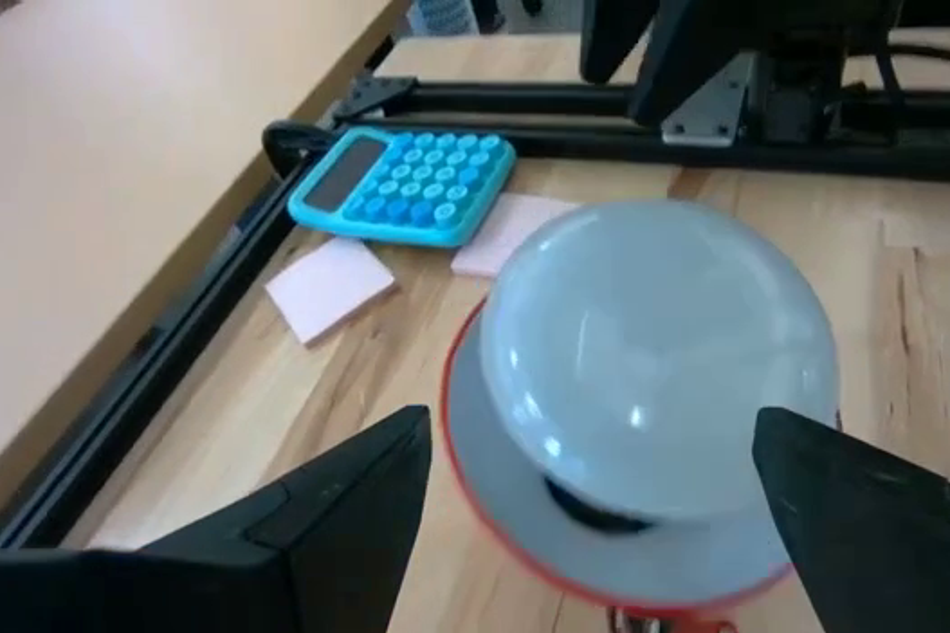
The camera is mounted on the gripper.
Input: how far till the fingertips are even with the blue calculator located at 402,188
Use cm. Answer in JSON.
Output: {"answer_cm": 34.0}
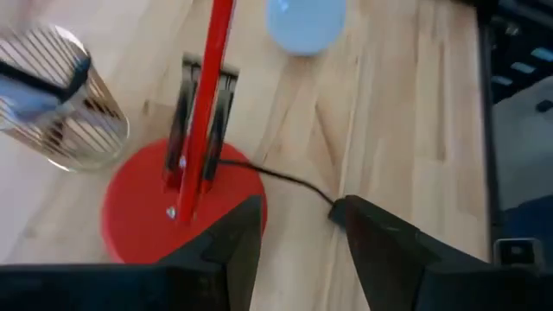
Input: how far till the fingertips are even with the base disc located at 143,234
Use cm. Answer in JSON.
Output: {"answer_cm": 10.7}
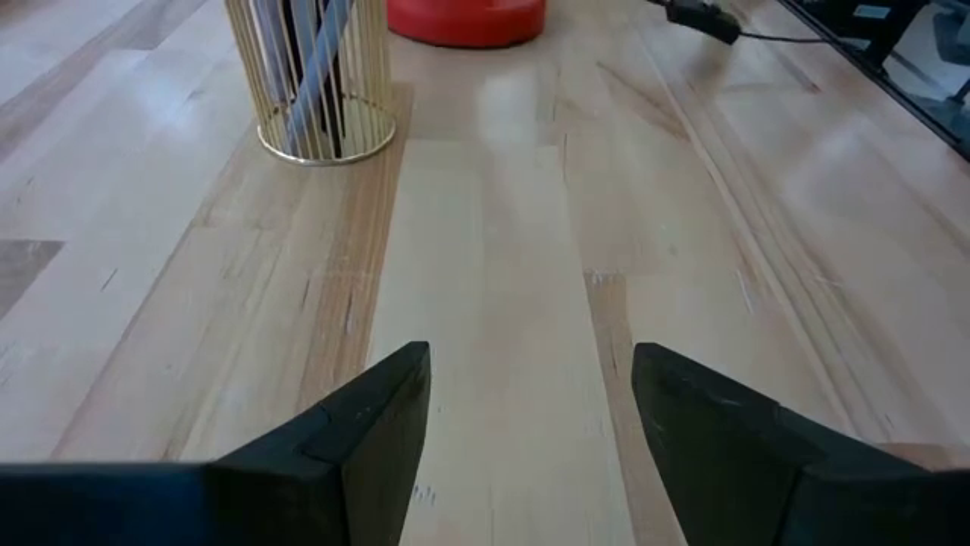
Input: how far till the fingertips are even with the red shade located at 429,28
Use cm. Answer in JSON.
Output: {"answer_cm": 32.7}
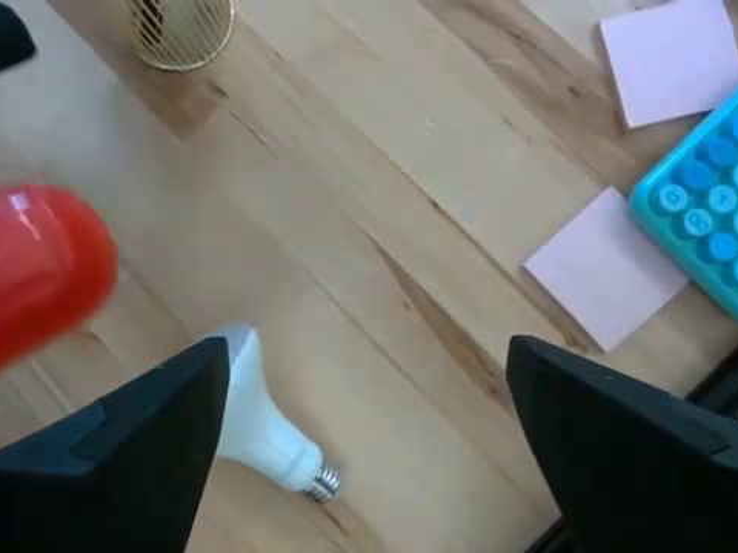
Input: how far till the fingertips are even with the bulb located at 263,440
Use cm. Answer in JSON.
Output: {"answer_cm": 13.5}
